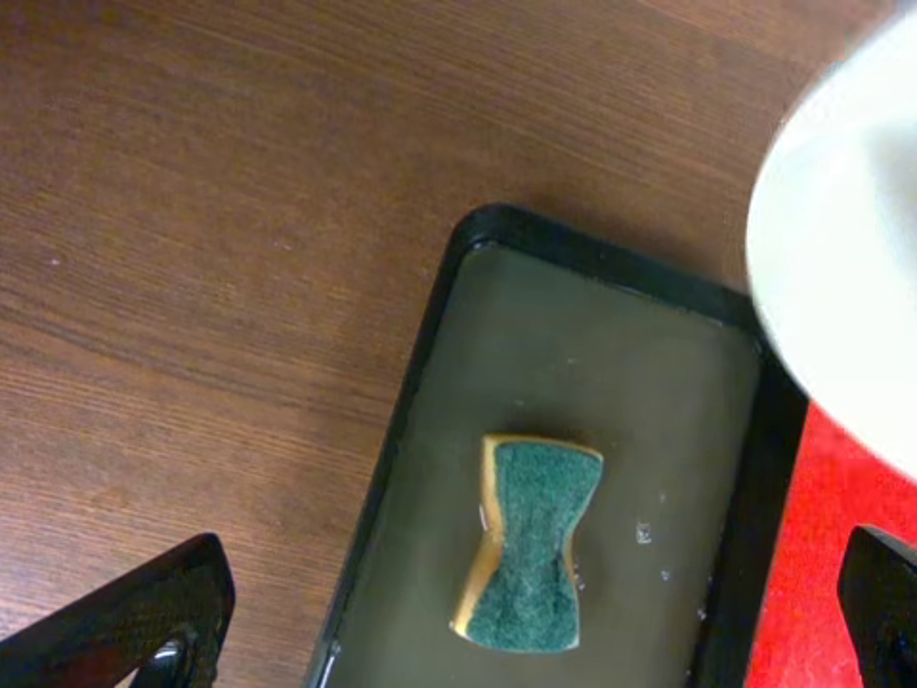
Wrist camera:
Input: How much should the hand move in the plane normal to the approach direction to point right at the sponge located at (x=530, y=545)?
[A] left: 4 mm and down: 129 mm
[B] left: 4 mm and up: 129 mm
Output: [A] left: 4 mm and down: 129 mm
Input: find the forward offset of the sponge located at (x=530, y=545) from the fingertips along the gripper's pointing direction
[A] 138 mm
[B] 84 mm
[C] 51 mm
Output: [A] 138 mm
